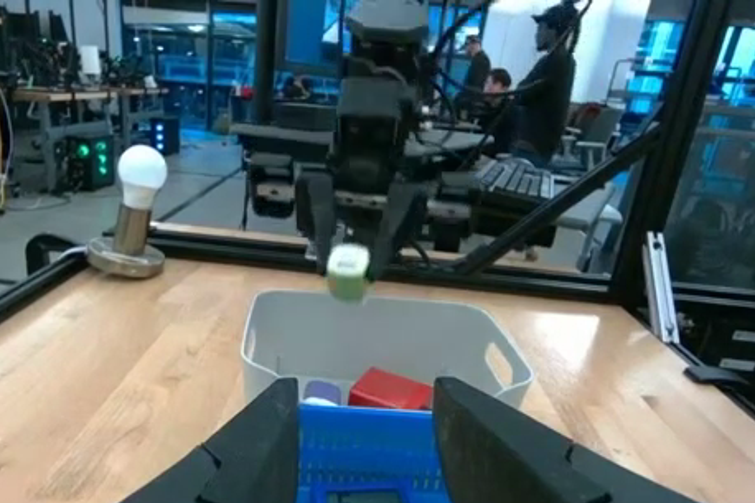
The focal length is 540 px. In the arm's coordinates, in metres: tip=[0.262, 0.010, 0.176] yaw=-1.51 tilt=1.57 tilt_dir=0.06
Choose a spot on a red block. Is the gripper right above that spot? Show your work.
Red block: at (384, 390)
Where the gripper would land: below the picture
Offset right in the picture ≈ 0.057 m
Offset up in the picture ≈ 0.271 m
Picture right, in the arm's axes = (cos(yaw), sin(yaw)) = (cos(-1.51), sin(-1.51)) = (0.061, -0.998)
Picture up, in the arm's axes = (-sin(yaw), cos(yaw)) = (0.998, 0.061)
Move = offset right * picture right + offset up * picture up = 0.057 * (0.061, -0.998) + 0.271 * (0.998, 0.061) = (0.274, -0.040) m
Goal = tip + move = (0.262, 0.010) + (0.274, -0.040) = (0.536, -0.030) m
Length of the move = sqrt(0.274^2 + (-0.040)^2) = 0.277 m
Lined up (within 0.02 m)? 0.277 >= 0.02, so no
